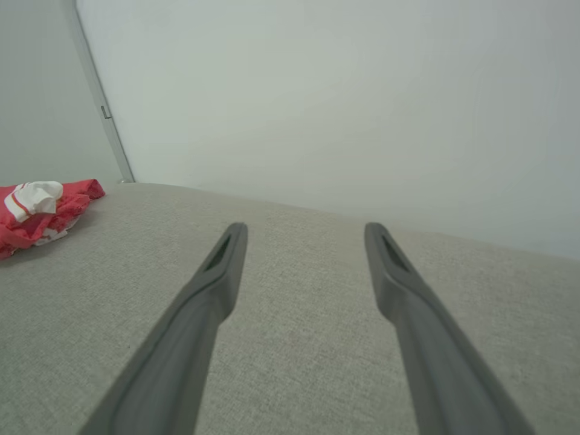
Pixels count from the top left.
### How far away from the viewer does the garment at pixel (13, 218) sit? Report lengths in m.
From the lens, the garment at pixel (13, 218) is about 0.329 m away.

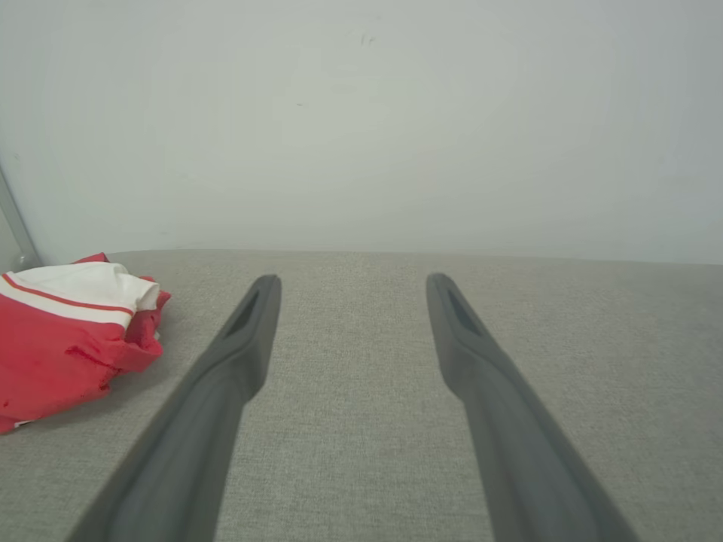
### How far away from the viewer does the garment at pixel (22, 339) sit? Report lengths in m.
From the lens, the garment at pixel (22, 339) is about 0.245 m away.

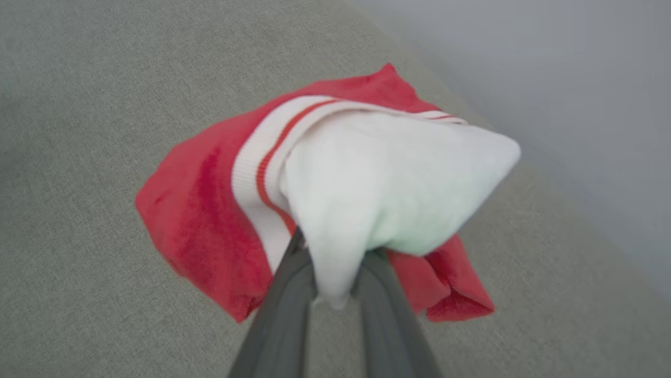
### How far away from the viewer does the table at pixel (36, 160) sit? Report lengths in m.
From the lens, the table at pixel (36, 160) is about 0.223 m away.

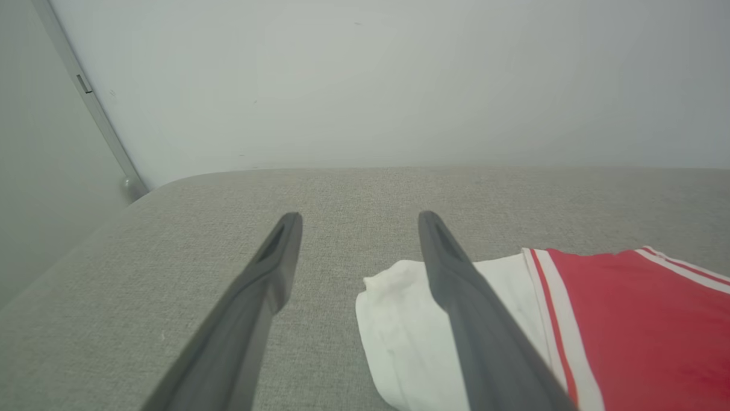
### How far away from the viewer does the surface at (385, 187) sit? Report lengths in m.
From the lens, the surface at (385, 187) is about 0.351 m away.

